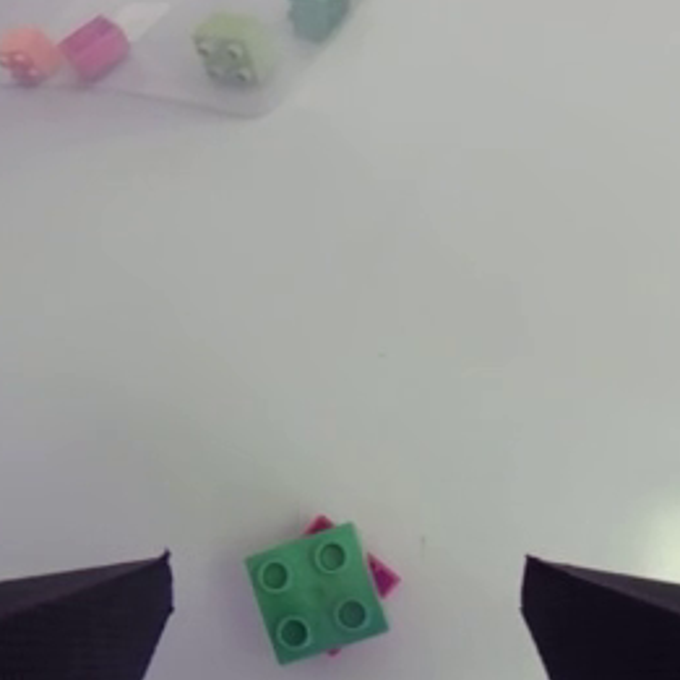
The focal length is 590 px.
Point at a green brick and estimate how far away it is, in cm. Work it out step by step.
Position in the image: (321, 595)
Opposite edges: (299, 540), (335, 649)
Size in the image = √((335 − 299)² + (649 − 540)²) = 115 px
Real size ≈ 3.1 cm
Distance = focal length × real size / size in the image = 590 × 3.1 / 115 = 15.9 cm
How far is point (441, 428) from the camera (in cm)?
20.5
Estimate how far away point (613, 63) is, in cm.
24.9
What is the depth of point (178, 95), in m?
0.260
